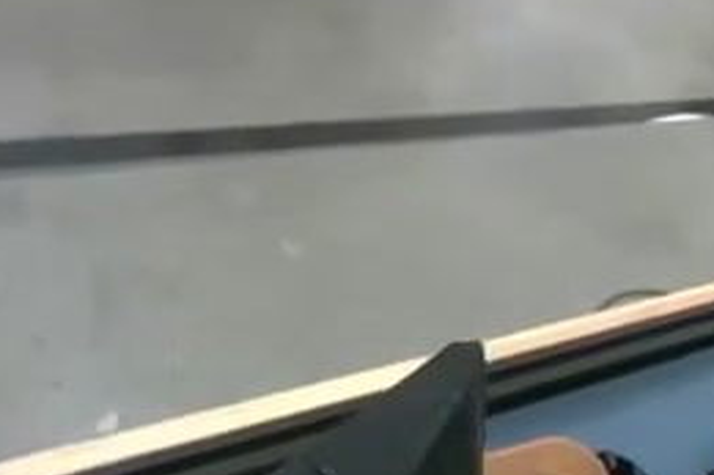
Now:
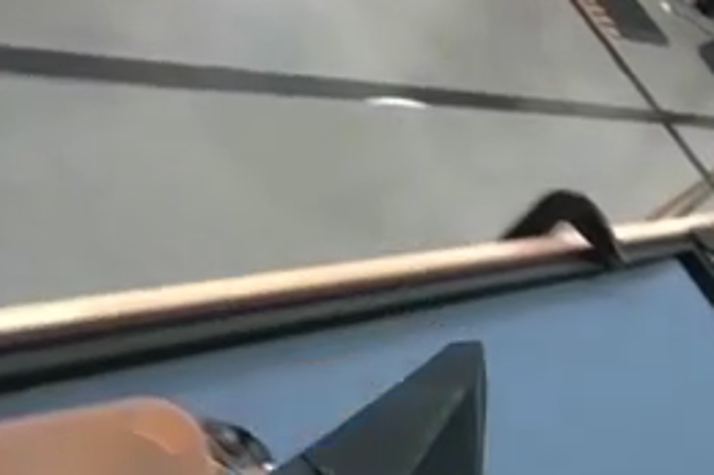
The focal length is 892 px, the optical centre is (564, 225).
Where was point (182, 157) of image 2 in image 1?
[492, 199]
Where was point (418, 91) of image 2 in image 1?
[699, 104]
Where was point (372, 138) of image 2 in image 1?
[659, 157]
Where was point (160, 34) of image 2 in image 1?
[459, 89]
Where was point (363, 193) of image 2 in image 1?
[659, 212]
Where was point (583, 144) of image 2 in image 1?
out of view
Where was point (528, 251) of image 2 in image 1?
out of view
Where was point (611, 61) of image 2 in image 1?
out of view
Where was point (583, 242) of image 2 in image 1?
out of view
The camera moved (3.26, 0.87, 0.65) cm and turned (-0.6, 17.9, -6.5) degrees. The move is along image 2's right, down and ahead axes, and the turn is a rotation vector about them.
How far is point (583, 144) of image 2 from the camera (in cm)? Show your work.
Match in image 1: out of view, so can't triangulate
Depth by eye ≈ 275.5 cm
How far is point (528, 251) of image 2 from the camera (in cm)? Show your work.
Match in image 1: out of view, so can't triangulate
Depth by eye ≈ 64.2 cm
